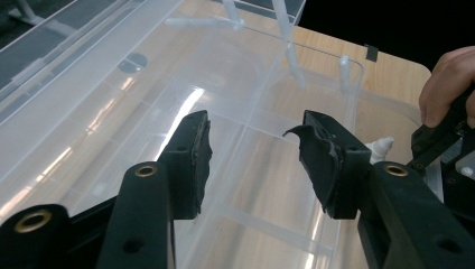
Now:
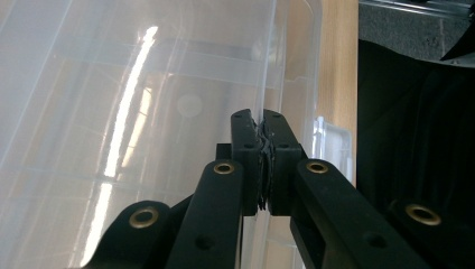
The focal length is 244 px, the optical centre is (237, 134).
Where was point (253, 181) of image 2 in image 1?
on the gripper
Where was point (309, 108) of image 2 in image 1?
hidden
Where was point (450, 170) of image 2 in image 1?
out of view
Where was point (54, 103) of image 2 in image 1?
hidden
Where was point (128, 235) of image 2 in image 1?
on the gripper
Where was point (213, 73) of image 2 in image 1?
hidden
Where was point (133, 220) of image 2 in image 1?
on the gripper
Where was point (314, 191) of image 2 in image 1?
on the gripper
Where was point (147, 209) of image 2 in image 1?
on the gripper
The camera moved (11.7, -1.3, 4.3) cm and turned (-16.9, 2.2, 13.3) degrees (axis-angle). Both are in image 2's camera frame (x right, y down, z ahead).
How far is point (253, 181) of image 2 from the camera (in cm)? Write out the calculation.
Match in image 1: it moves with the camera, so can't triangulate
Depth by eye ≈ 8.8 cm
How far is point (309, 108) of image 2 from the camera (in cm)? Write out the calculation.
Match in image 1: hidden, so can't triangulate
Depth by eye ≈ 18.3 cm
